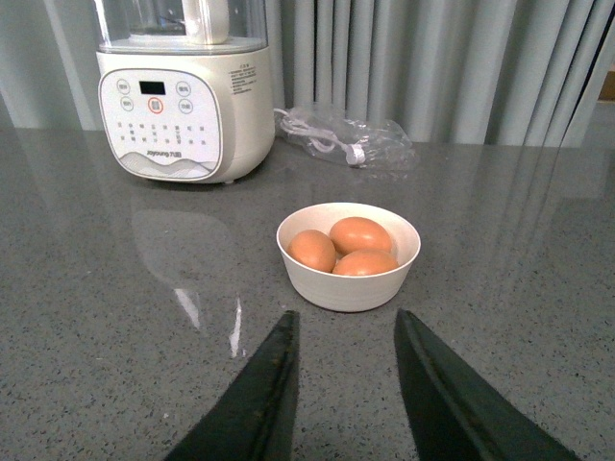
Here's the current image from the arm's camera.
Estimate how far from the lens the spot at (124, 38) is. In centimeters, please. 45.7cm
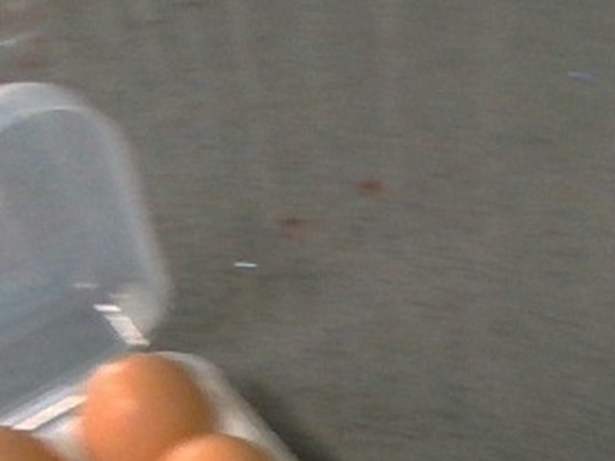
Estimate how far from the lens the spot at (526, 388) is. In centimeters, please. 31.7cm
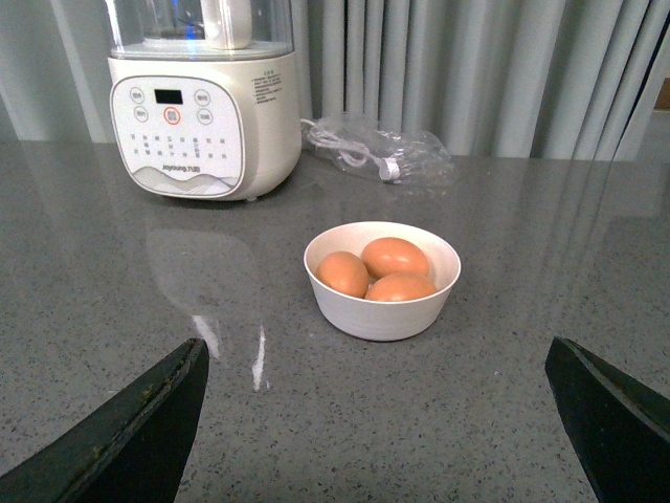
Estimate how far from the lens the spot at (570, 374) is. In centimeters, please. 9.2cm
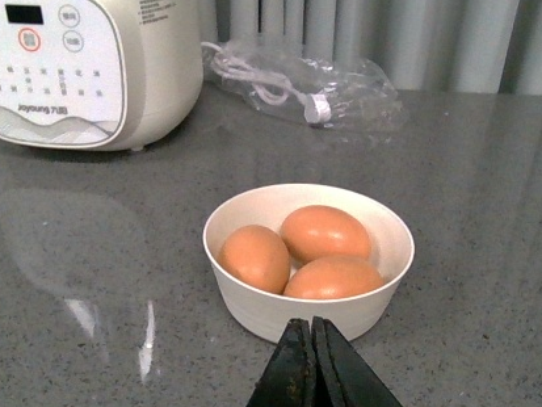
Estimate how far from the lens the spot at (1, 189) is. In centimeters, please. 42.9cm
